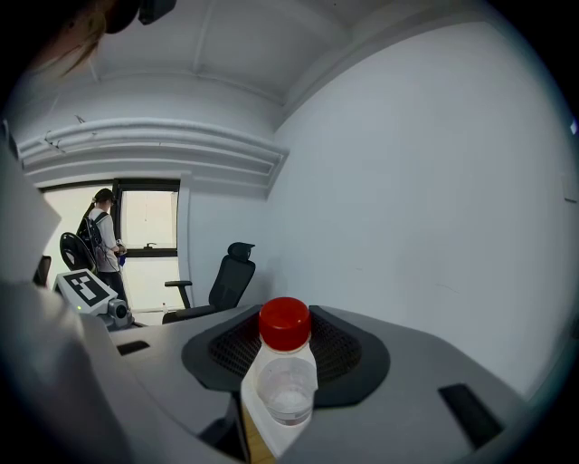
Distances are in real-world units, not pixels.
> How much distance lies between the point at x=274, y=129 and the point at x=269, y=305, point to point?
Approximately 2.130 m.
> Can you tell how far the point at x=290, y=162 is from the camera?
Approximately 1.267 m.
> I need the actual distance from the point at x=173, y=215 to the point at x=341, y=118, not the on-screen one.
Approximately 1.957 m.
